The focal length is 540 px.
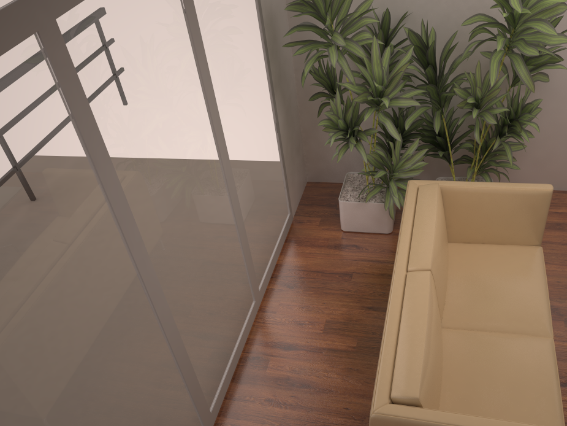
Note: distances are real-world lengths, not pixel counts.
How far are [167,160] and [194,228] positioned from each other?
447mm

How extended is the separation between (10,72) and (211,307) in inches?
70.6

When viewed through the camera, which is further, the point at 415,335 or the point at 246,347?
the point at 246,347

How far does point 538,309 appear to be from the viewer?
306 centimetres

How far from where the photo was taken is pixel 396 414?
224cm

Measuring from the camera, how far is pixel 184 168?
268 cm

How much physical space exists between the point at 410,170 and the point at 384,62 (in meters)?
0.81

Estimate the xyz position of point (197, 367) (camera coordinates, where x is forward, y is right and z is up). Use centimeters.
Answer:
(292, -48, -85)

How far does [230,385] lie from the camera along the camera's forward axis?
340 centimetres

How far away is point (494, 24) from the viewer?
10.5ft

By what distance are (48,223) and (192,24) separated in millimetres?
1369

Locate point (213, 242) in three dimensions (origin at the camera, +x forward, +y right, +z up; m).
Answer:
(3.07, -0.40, -0.17)

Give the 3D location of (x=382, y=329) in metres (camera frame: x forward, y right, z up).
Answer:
(3.62, 0.67, -0.79)

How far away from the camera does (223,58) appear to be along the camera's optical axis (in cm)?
310

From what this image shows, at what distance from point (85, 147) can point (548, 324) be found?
2.56 m

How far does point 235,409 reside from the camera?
3.26m

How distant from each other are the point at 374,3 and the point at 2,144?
10.3ft

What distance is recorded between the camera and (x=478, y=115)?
363 centimetres

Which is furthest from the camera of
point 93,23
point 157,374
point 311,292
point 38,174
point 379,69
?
point 311,292

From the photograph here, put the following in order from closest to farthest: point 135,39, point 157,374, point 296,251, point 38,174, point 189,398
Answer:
1. point 38,174
2. point 135,39
3. point 157,374
4. point 189,398
5. point 296,251

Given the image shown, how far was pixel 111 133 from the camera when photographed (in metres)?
2.09

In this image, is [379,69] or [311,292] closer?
[379,69]

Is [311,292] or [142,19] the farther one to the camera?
[311,292]
